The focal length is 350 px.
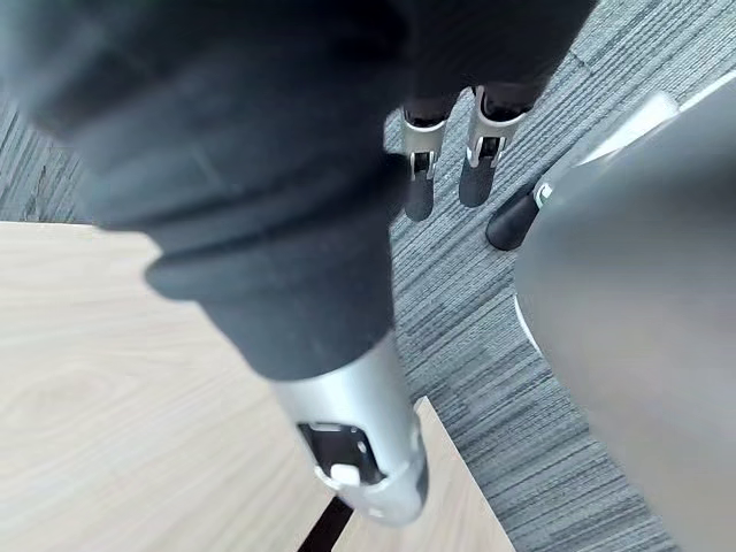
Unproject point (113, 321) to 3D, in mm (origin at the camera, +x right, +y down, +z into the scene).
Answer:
(-253, 32, 361)

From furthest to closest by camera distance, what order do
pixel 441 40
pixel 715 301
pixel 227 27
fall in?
pixel 715 301 → pixel 441 40 → pixel 227 27

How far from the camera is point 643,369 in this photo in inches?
4.55

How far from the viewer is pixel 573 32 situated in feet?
0.204

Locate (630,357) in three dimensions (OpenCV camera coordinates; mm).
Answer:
(94, 23, 119)

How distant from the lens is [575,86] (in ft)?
1.621

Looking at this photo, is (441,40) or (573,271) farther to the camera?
(573,271)

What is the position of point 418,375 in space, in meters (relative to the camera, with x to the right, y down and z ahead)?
(0.110, 0.155, 0.637)

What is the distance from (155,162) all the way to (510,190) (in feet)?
1.923

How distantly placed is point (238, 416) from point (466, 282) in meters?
0.402

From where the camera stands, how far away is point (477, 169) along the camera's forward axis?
0.190m

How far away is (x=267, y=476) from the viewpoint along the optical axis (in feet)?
1.205

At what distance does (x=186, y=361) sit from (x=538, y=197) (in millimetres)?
515

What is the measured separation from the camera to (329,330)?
50 millimetres

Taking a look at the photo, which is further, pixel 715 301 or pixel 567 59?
pixel 567 59

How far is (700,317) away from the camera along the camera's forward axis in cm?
10.0

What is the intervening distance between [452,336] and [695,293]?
0.513 m

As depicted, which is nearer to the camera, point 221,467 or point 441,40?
point 441,40

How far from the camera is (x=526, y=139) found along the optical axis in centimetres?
52.6

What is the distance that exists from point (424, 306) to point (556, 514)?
404mm

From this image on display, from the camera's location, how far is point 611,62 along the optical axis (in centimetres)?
47.5

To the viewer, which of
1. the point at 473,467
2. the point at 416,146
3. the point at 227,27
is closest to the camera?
the point at 227,27

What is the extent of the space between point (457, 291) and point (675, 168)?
0.508 metres
